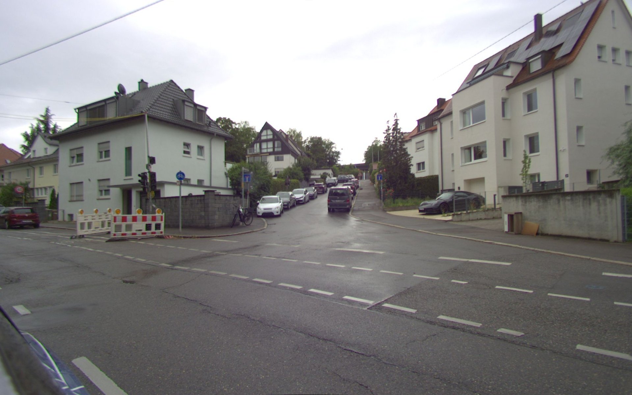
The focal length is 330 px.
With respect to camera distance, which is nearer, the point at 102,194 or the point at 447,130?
the point at 102,194

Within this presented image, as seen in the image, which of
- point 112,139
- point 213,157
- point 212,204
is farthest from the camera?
point 213,157

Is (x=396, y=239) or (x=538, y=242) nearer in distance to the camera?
(x=538, y=242)

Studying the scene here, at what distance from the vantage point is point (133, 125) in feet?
80.4

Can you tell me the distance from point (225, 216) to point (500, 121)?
20885 millimetres

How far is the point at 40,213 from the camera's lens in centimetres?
2758

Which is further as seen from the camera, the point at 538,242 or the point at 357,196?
the point at 357,196

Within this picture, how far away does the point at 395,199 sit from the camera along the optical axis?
3061 centimetres

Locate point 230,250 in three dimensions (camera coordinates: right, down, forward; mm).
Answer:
(-2688, 1735, 10942)

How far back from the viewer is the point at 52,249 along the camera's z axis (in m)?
11.9

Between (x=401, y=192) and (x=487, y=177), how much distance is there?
735cm

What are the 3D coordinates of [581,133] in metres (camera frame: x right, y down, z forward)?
(17.49, -3.96, 21.20)

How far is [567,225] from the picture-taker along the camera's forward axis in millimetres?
10992

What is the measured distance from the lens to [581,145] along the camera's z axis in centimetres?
2086

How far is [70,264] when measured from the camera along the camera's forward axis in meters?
8.79

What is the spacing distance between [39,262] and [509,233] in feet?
51.5

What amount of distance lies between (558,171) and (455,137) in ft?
28.1

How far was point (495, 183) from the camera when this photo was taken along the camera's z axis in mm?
24214

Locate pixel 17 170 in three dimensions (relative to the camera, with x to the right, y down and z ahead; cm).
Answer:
(-4158, -355, 4654)

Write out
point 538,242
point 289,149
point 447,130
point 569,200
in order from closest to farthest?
point 538,242
point 569,200
point 447,130
point 289,149

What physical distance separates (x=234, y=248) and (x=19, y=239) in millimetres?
12326

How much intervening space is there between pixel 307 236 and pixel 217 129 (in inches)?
787

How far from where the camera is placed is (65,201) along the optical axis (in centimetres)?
2917
